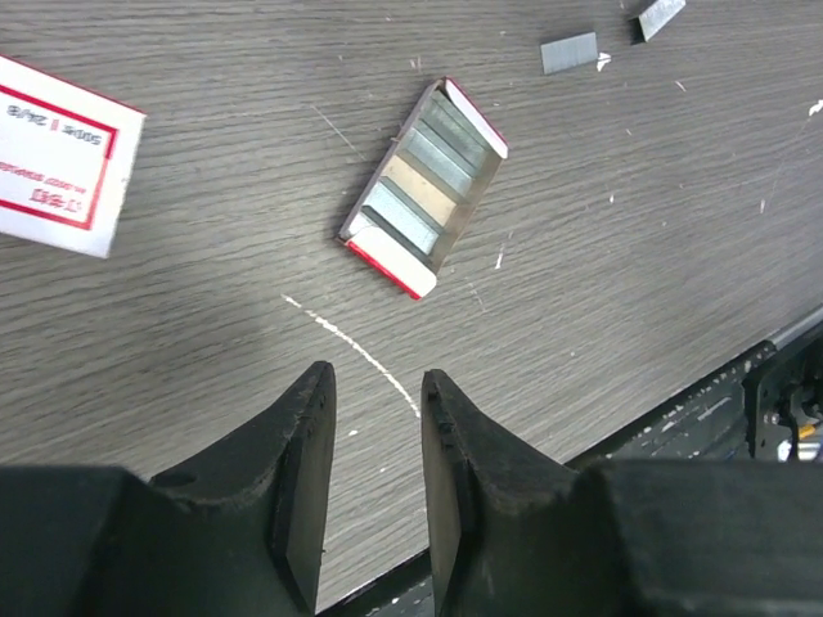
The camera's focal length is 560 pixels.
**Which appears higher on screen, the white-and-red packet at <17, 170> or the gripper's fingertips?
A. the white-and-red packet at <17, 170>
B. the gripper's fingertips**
A

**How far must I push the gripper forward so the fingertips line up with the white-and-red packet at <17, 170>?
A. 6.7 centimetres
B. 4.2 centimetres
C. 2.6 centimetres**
C

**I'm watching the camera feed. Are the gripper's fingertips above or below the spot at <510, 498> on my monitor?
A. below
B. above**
B

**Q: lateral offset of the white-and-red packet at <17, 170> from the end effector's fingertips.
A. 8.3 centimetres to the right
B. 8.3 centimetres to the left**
B

